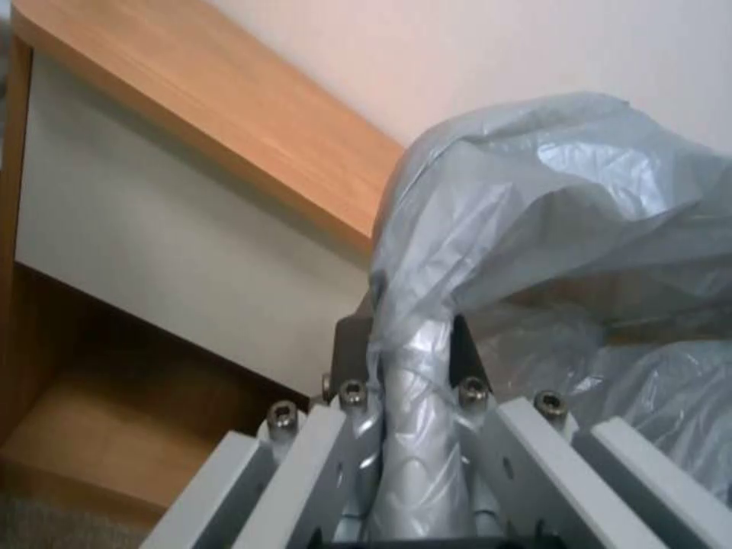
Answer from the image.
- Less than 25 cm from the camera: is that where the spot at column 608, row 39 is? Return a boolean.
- false
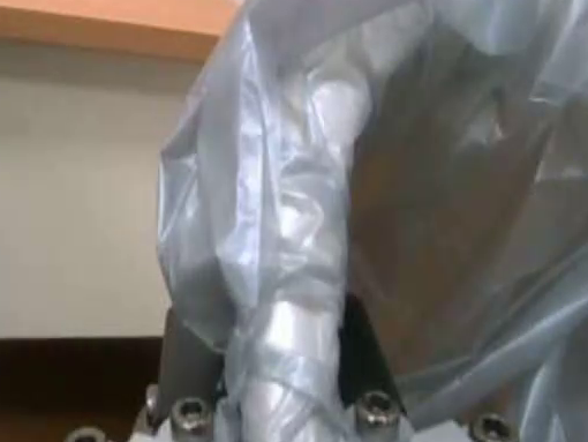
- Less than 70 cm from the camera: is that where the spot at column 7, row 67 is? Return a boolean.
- true
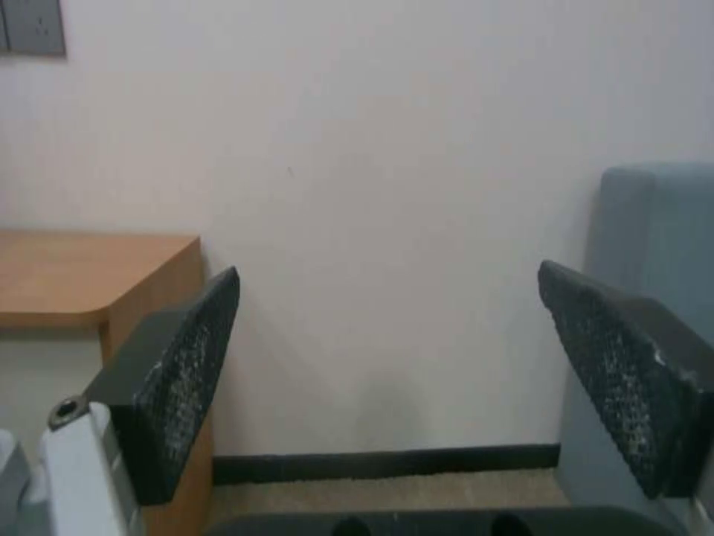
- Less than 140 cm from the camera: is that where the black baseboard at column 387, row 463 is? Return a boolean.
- true
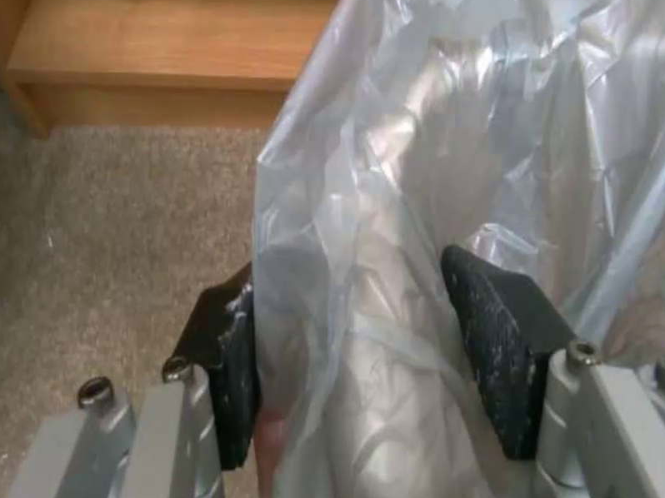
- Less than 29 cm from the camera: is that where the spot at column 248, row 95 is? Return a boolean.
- false
